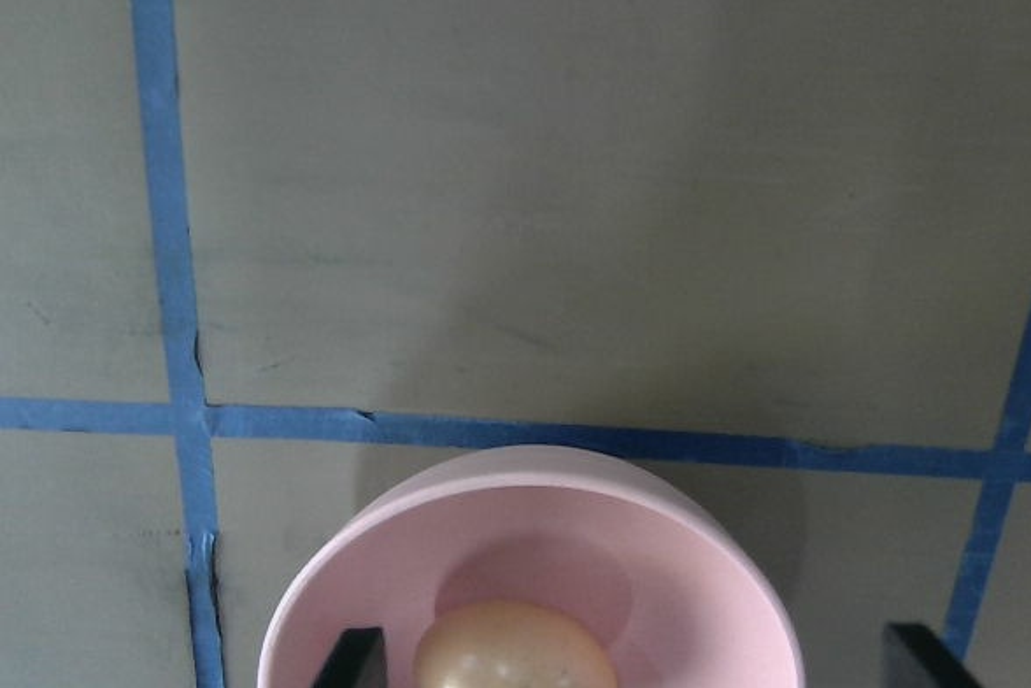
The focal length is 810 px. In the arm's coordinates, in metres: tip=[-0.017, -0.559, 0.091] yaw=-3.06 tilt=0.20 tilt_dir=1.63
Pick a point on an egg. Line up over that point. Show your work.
Egg: at (516, 680)
Going straight down, the gripper lands at: (611, 489)
Error right in the picture ≈ -0.027 m
Error up in the picture ≈ -0.050 m
Picture right, in the arm's axes = (cos(yaw), sin(yaw)) = (cos(-3.06), sin(-3.06)) = (-0.997, -0.082)
Picture up, in the arm's axes = (-sin(yaw), cos(yaw)) = (0.082, -0.997)
Move = error right × picture right + error up × picture up = -0.027 × (-0.997, -0.082) + (-0.050) × (0.082, -0.997) = (0.023, 0.052) m
New position = tip + move = (-0.017, -0.559) + (0.023, 0.052) = (0.006, -0.507) m
Length of the move = √(0.023² + 0.052²) = 0.057 m
Already lined up (within 0.02 m)? 0.057 ≥ 0.02, so no
